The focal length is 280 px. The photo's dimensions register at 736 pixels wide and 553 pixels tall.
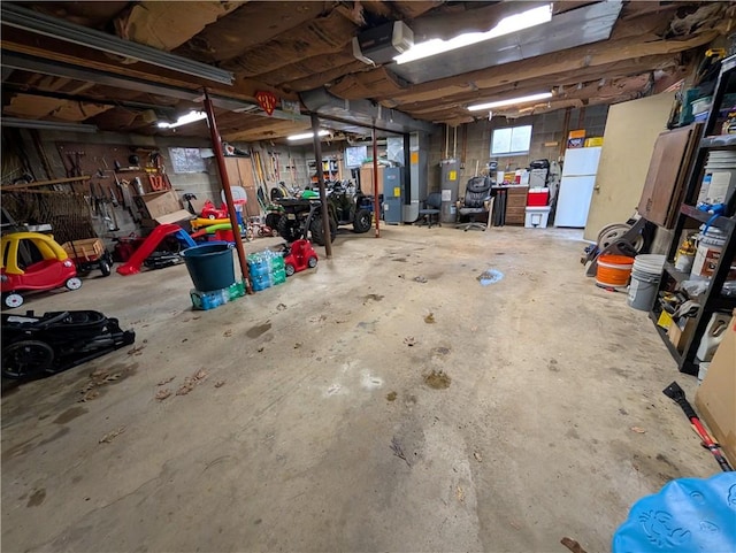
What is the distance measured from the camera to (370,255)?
4625 millimetres

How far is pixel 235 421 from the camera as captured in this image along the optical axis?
1566mm

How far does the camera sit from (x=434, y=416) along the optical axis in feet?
5.01

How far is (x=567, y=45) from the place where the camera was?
253cm

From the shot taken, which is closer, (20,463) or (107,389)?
(20,463)

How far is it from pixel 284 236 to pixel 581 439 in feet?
17.1

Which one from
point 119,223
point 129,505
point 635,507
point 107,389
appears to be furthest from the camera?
point 119,223

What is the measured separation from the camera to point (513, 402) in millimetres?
1587

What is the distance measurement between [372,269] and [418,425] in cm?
263

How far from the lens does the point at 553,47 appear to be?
2555mm

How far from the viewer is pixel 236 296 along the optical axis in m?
3.20

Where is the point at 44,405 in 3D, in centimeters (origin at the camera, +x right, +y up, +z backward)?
(-207, -82, -177)

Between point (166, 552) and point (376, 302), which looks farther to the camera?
point (376, 302)

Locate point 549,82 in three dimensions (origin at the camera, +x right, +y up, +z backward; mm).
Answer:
(2475, 2655, -3785)

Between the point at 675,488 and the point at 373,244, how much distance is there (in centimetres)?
471

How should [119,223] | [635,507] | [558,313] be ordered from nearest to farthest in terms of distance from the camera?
[635,507]
[558,313]
[119,223]

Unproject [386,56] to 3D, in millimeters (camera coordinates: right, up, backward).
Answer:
(153, 1768, -2230)

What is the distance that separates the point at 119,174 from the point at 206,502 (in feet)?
21.6

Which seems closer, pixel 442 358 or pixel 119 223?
pixel 442 358

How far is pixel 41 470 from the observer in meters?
1.34

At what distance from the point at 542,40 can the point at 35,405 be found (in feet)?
15.5

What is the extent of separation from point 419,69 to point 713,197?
2.71 m

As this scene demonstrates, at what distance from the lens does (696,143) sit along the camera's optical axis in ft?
6.62
